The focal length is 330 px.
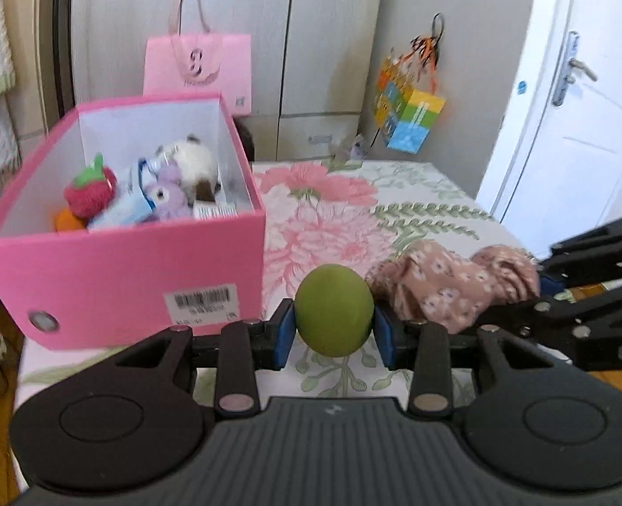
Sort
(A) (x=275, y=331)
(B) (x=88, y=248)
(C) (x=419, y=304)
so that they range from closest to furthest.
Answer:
(A) (x=275, y=331) → (C) (x=419, y=304) → (B) (x=88, y=248)

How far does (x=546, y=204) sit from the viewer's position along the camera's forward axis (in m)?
0.891

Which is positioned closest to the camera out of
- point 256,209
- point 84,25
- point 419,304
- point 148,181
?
point 419,304

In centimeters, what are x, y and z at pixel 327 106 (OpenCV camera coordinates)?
(5.8, -54.8, 115.6)

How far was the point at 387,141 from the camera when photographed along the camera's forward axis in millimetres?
901

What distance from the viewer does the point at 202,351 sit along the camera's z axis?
9.5 centimetres

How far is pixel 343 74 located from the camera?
1.090 m

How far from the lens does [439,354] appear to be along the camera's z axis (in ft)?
0.268

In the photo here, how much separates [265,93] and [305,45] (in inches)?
8.45

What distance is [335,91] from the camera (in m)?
1.127

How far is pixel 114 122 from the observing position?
0.350m

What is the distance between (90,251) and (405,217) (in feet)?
1.151

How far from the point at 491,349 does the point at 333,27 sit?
1183mm

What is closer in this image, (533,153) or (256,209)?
(256,209)

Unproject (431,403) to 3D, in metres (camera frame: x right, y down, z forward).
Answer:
(0.025, 0.032, 0.061)

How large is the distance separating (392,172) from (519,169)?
1.692 feet

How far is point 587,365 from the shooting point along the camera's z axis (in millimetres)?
95

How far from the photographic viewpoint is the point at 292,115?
112.3 centimetres

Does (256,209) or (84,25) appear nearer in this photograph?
(256,209)

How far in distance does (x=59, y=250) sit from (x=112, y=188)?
6.06 inches

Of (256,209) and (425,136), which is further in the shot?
(425,136)

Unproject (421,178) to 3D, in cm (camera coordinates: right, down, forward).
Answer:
(17.8, -11.9, 50.4)

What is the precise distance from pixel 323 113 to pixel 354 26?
0.358 metres
